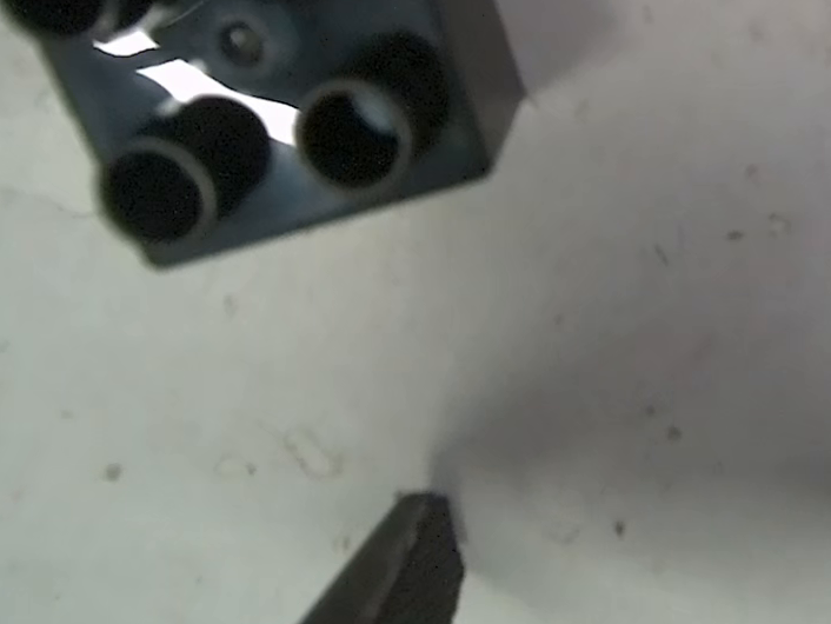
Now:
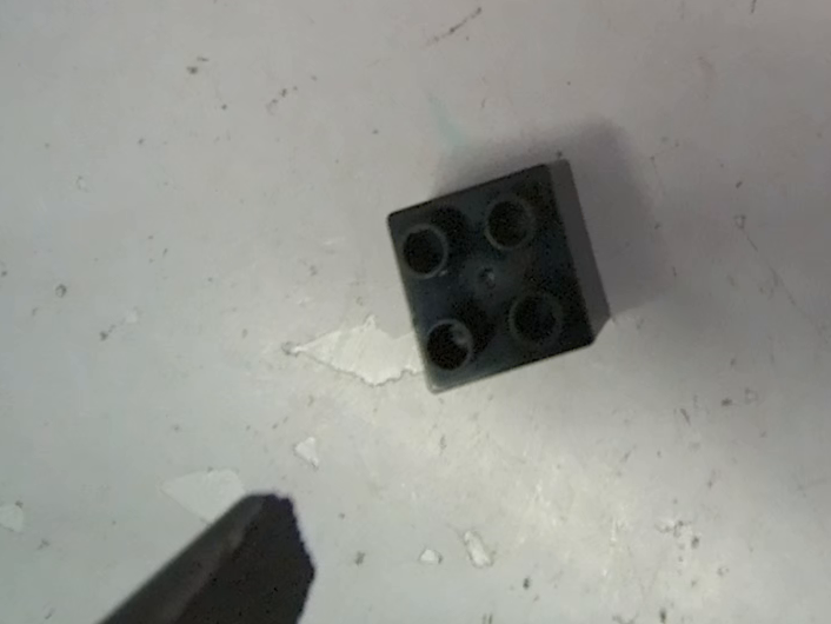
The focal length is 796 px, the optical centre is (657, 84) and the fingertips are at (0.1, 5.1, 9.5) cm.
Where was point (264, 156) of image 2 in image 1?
out of view
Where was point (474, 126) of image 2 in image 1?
out of view
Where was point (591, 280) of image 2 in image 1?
[480, 34]
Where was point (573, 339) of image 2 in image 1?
[441, 172]
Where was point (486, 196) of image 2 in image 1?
out of view
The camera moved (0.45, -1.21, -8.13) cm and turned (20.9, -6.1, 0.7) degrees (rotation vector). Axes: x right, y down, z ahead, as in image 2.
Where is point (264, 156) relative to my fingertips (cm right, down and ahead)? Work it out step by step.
Same point in image 1: out of view, so can't triangulate
Depth by eye ≈ 17.0 cm
Right of the camera = (x - centre x) · depth / focal length = (264 - 657) · 17.0 / 796 = -8.4 cm
Down from the camera = (y - centre y) · depth / focal length = (156 - 84) · 17.0 / 796 = 1.5 cm
From the fingertips = (right, down, depth) - fingertips = (-8.4, 1.5, 17.0) - (0.1, 5.1, 9.5) = (-8.5, -3.6, 7.5) cm
Between the fingers? no
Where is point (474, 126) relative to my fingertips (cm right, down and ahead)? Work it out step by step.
Same point in image 1: out of view, so can't triangulate
Depth by eye ≈ 16.7 cm
Right of the camera = (x - centre x) · depth / focal length = (474 - 657) · 16.7 / 796 = -3.8 cm
Down from the camera = (y - centre y) · depth / focal length = (126 - 84) · 16.7 / 796 = 0.9 cm
From the fingertips = (right, down, depth) - fingertips = (-3.8, 0.9, 16.7) - (0.1, 5.1, 9.5) = (-3.9, -4.2, 7.2) cm
Between the fingers? no
